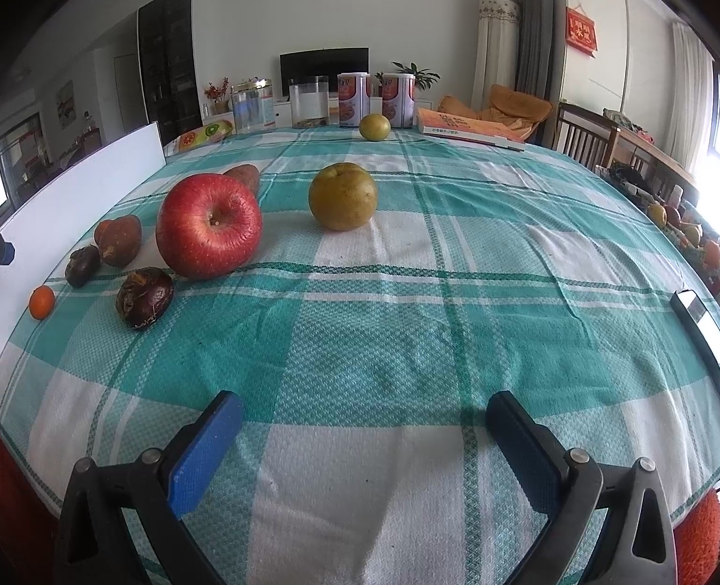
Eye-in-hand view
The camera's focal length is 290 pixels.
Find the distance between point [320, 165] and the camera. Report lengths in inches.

The distance from the camera to point [320, 165] is 12.7 inches.

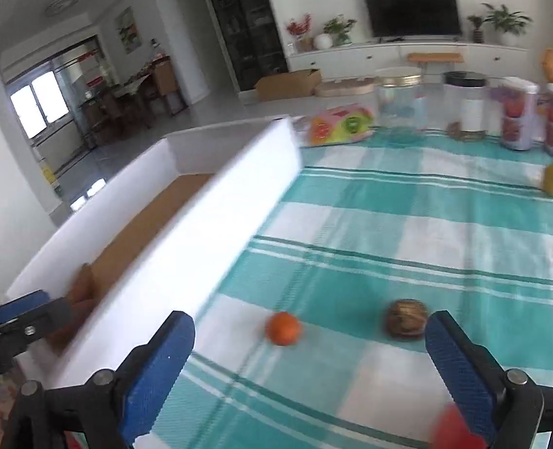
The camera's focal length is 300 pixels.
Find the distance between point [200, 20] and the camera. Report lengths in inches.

The distance from the camera to point [200, 20] is 150.5 inches.

